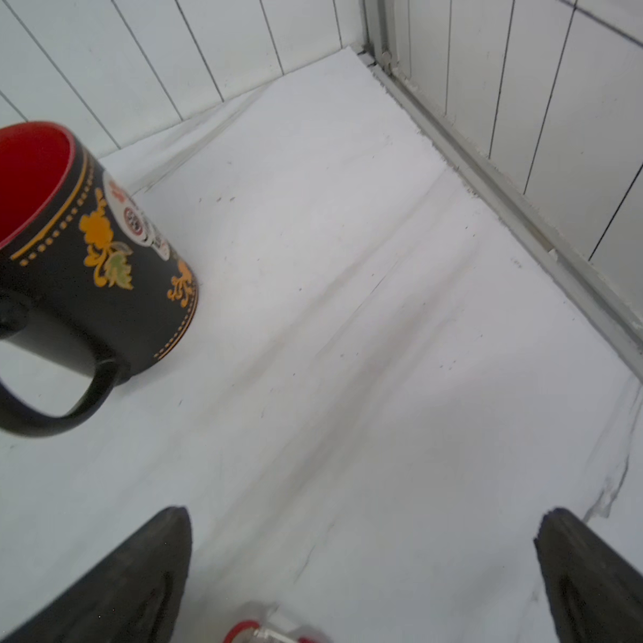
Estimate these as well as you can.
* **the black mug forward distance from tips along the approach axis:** 89 millimeters
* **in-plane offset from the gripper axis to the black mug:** 153 millimeters to the left, then 48 millimeters up
